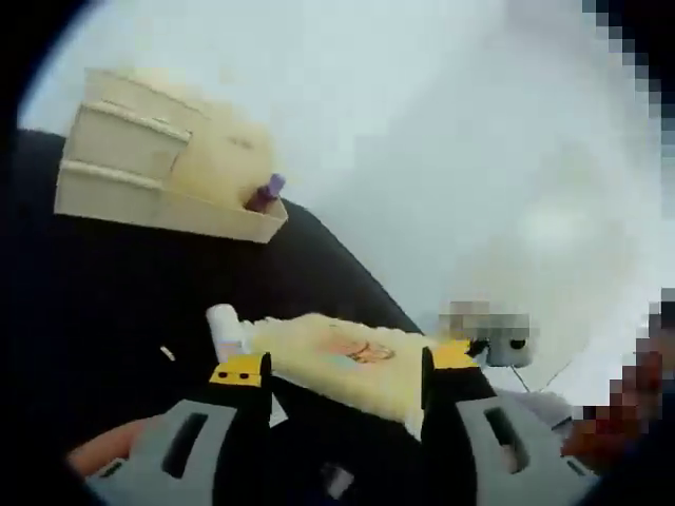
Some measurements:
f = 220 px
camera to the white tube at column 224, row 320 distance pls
162 millimeters from the camera.
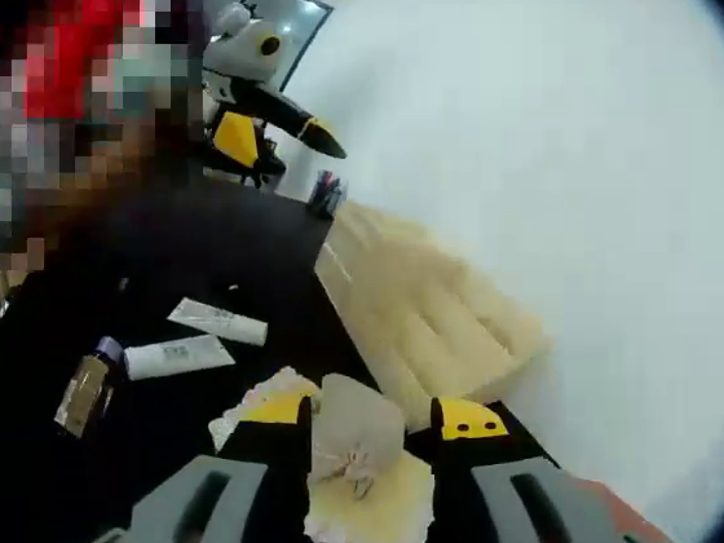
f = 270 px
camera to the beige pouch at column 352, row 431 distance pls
171 millimeters from the camera.
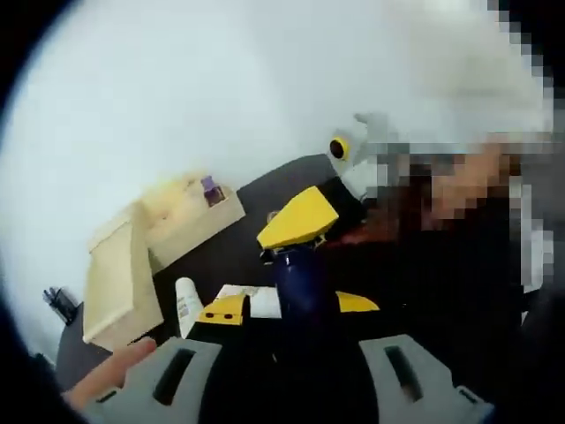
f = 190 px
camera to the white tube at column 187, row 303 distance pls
176 millimeters from the camera.
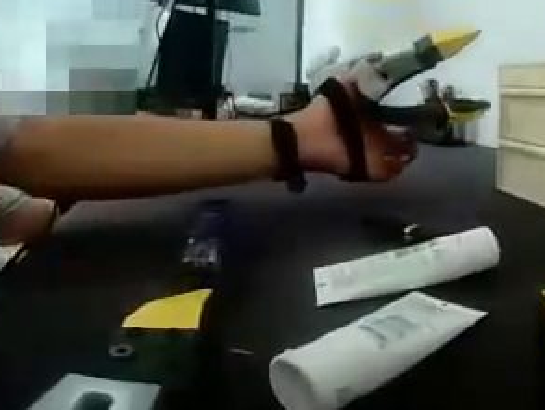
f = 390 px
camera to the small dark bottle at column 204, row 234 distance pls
258 millimeters from the camera.
